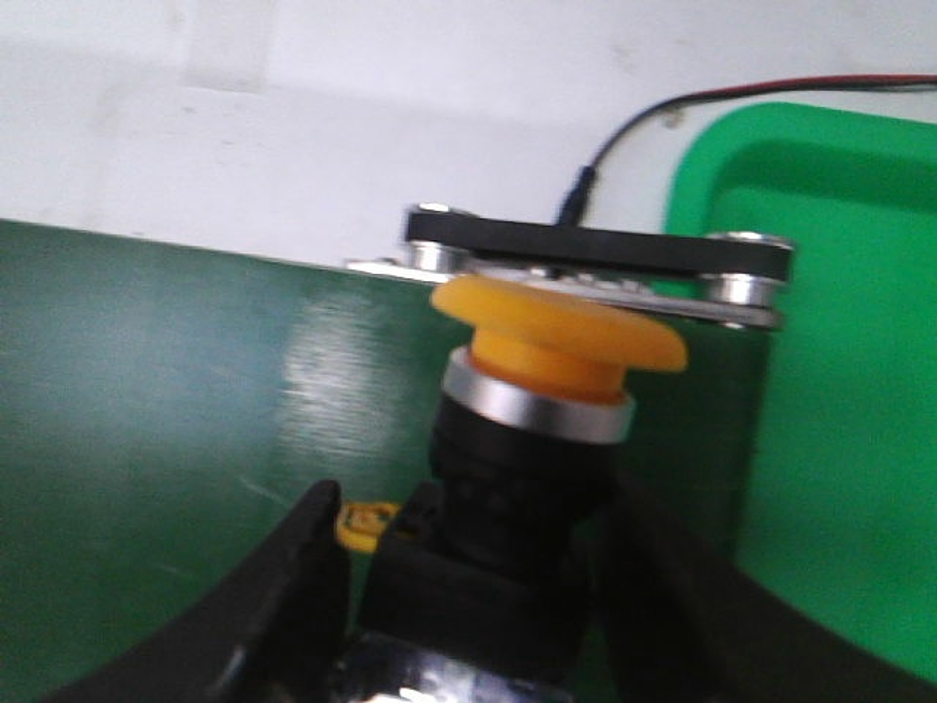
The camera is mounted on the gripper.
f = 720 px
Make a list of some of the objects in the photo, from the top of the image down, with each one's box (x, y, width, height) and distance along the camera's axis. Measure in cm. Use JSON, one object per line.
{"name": "green plastic tray", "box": [666, 104, 271, 577], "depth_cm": 28.0}
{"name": "black metal bracket", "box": [404, 209, 390, 74], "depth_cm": 21.6}

